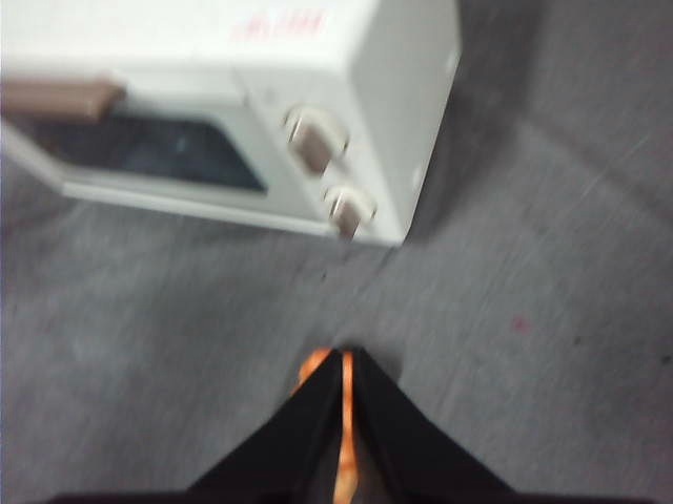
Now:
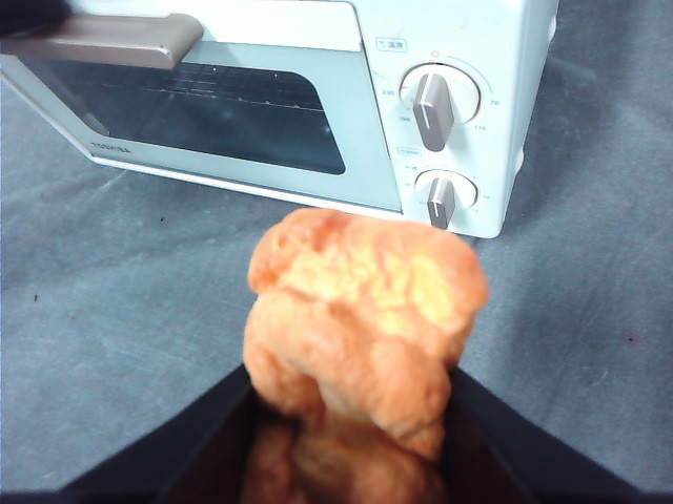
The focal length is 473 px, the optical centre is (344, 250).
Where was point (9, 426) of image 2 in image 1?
out of view
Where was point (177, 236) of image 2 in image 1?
[138, 252]
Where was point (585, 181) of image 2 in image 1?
[488, 189]
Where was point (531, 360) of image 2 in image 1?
[434, 347]
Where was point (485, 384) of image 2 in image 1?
[395, 369]
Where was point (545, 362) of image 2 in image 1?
[445, 348]
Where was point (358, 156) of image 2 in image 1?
[275, 178]
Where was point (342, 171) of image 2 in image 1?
[268, 190]
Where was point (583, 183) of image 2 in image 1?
[486, 191]
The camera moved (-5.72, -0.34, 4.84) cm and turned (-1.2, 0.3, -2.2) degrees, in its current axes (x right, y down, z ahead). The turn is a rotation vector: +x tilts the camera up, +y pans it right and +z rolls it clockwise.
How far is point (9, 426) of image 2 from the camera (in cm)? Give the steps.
In image 1: out of view, so can't triangulate
Estimated depth ≈ 36.4 cm
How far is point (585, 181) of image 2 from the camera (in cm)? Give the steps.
In image 1: (488, 189)
Lens distortion: small
Without the rotation = (488, 189) rotated by (1.2, -0.3, 2.2) degrees = (488, 185)
Disparity in x = 488 - 585 = -97 px
Pixels from centre = 488 - 344 = 144 px
Depth = (focal length · move right - pixels from centre · move ahead) / disparity = (473 · (-5.72) - 144 · 4.84) / (-97) = (-2705.56 - 696.96) / (-97) = -3402.52 / (-97) = 35.1 cm
